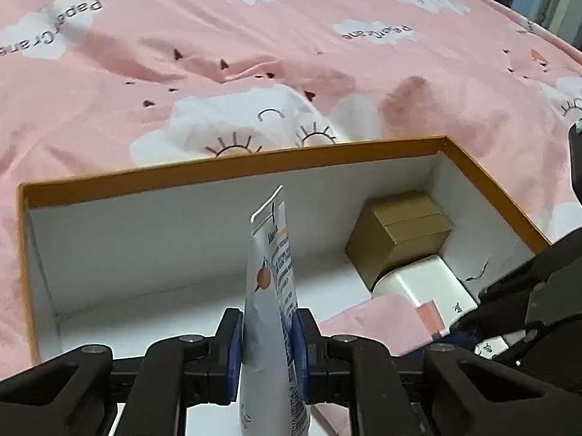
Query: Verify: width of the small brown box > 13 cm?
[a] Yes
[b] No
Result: [b] No
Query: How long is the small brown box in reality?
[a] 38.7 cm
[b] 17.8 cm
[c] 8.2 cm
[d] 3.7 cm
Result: [c] 8.2 cm
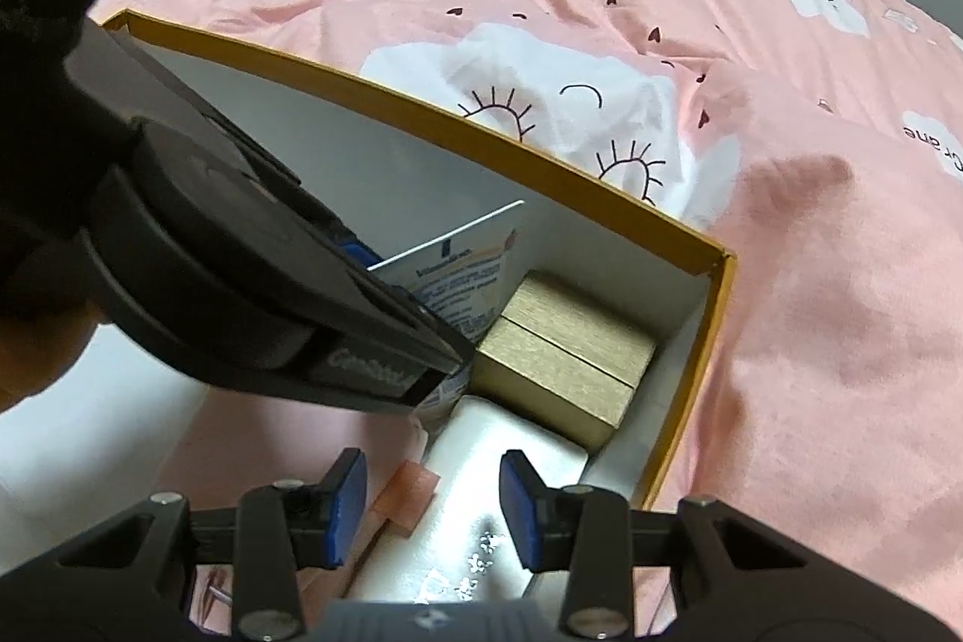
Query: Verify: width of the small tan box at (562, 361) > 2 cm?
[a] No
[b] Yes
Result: [b] Yes
